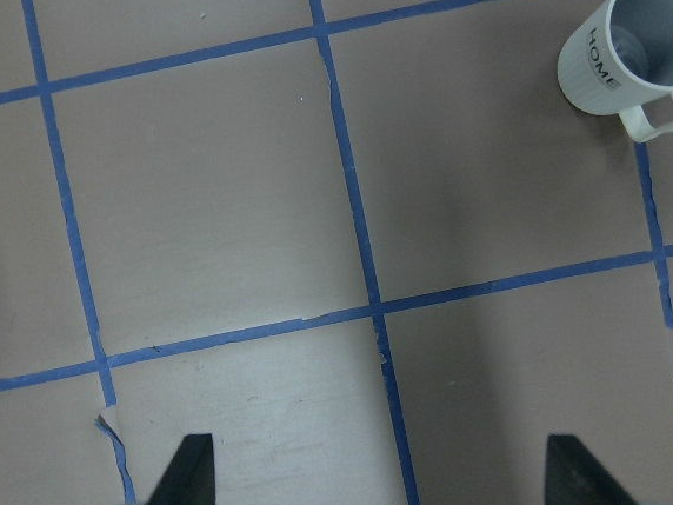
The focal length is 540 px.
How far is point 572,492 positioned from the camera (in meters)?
0.130

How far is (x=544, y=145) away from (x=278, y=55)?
0.234 meters

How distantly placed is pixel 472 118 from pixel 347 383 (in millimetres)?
247

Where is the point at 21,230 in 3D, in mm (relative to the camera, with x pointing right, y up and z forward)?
(-270, 19, 466)

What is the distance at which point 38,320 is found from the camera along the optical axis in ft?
1.539

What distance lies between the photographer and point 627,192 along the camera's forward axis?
45.3 centimetres

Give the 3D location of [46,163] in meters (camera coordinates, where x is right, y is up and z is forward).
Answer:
(-0.247, 0.076, 0.463)

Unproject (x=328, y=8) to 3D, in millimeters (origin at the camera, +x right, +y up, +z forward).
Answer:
(-6, 203, 452)

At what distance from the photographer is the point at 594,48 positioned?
37.6cm

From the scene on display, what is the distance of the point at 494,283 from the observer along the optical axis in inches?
18.05

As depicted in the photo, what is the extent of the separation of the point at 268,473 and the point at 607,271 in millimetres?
335

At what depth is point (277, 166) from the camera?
0.459 metres

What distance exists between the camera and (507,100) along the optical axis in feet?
1.483

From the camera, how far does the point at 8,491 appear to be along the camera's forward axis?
1.562 feet

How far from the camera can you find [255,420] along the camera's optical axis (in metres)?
0.469

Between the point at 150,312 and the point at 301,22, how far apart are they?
0.277m

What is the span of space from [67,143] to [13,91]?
0.210 feet

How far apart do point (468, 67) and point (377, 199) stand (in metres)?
0.133
